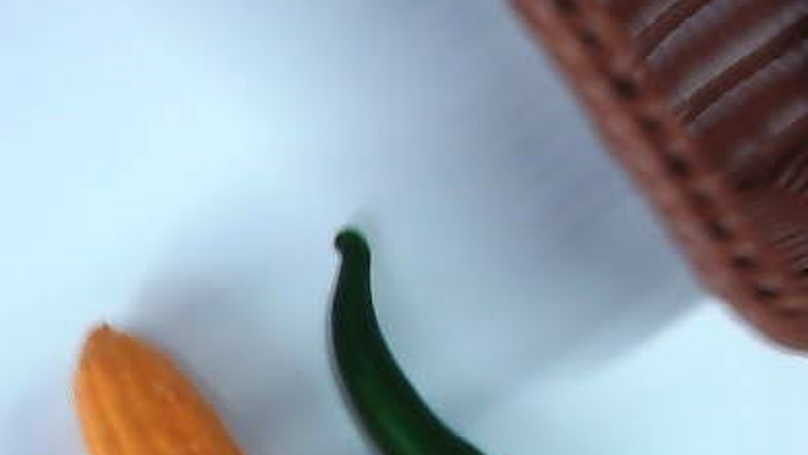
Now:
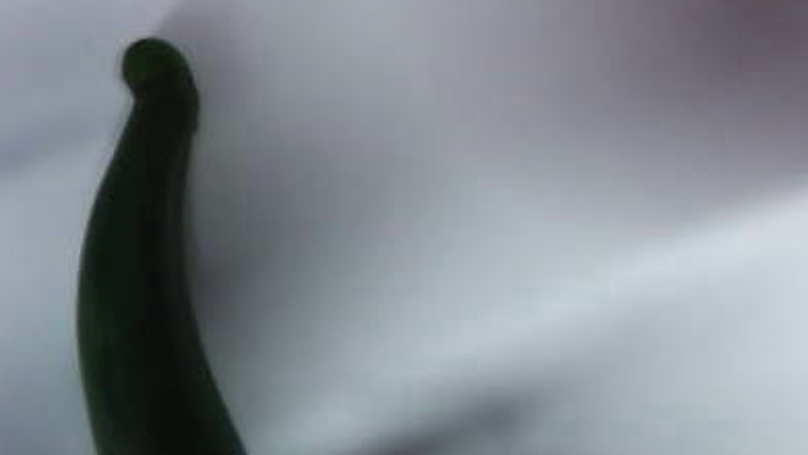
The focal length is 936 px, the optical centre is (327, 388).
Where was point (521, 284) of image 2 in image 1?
[557, 312]
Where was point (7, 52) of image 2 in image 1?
[287, 252]
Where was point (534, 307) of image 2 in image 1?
[566, 322]
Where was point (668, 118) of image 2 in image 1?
[615, 219]
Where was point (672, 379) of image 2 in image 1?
[649, 346]
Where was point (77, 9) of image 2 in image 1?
[316, 226]
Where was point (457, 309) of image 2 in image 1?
[526, 330]
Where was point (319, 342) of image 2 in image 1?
[459, 357]
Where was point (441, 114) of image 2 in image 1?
[499, 239]
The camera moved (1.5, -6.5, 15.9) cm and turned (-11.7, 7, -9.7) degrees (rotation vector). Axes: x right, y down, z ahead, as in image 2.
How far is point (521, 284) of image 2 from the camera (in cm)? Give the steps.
Match in image 1: (557, 312)
Lens distortion: small
Corrected for the turn = (557, 312) rotated by (11.7, -7, 9.7) degrees = (470, 150)
Disparity in y = 150 - 284 = -134 px
Pixels from centre = 150 - 388 = -238 px
Depth = (focal length · move down - pixels from centre · move ahead) / disparity = (936 · (-6.5) - (-238) · 15.9) / (-134) = (-6084 - (-3784.2)) / (-134) = -2299.8 / (-134) = 17.2 cm
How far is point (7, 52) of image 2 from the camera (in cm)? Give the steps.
Match in image 1: (287, 252)
Lens distortion: small
Corrected for the turn = (287, 252) rotated by (11.7, -7, 9.7) degrees = (208, 30)
Disparity in x = 208 - 7 = 201 px
Pixels from centre = 208 - 327 = -119 px
Depth = (focal length · move right - pixels from centre · move ahead) / disparity = (936 · 1.5 - (-119) · 15.9) / 201 = (1404 - (-1892.1)) / 201 = 3296.1 / 201 = 16.4 cm
